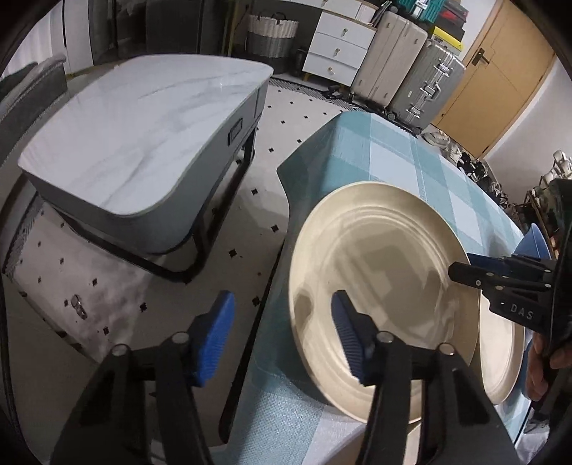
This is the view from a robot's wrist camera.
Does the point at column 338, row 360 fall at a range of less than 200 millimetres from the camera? yes
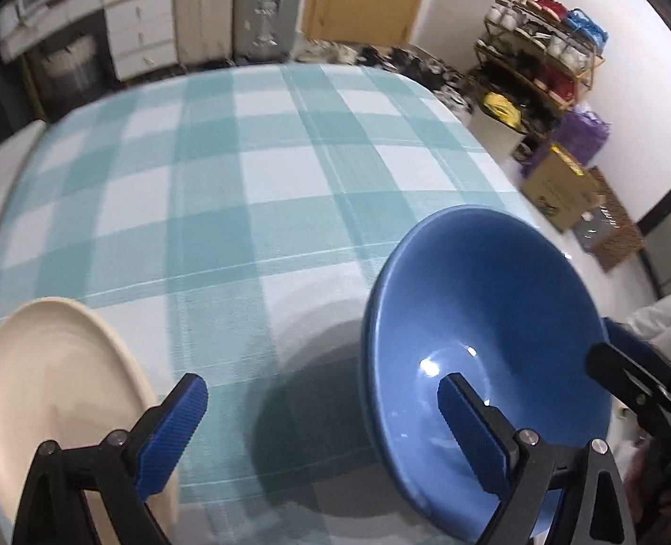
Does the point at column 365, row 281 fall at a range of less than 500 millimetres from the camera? yes
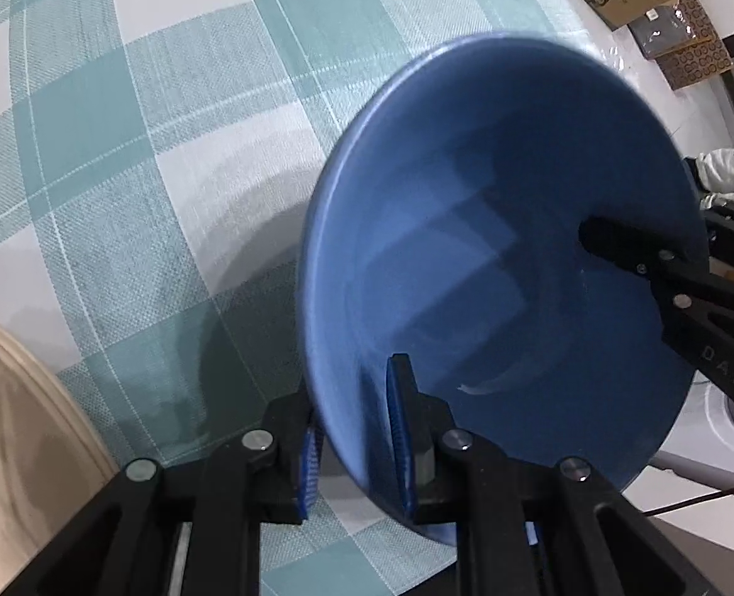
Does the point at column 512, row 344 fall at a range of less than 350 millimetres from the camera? yes
